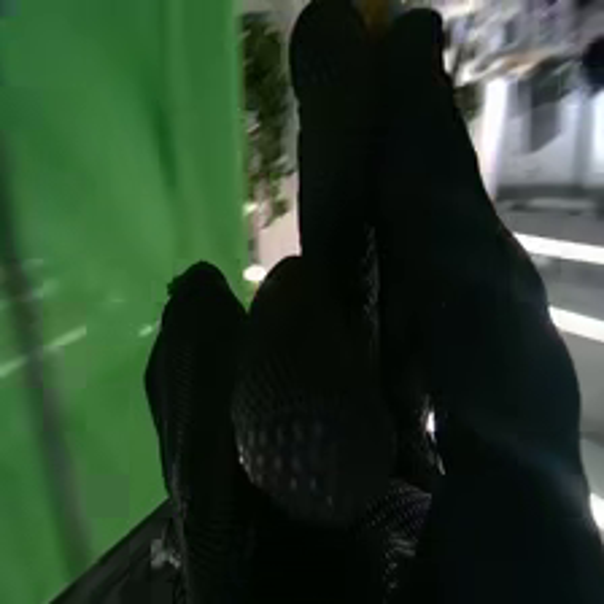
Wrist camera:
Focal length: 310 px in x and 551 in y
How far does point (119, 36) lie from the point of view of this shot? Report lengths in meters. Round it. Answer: About 1.04 m
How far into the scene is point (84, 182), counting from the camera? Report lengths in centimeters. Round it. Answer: About 99 cm
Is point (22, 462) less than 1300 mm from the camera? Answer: Yes
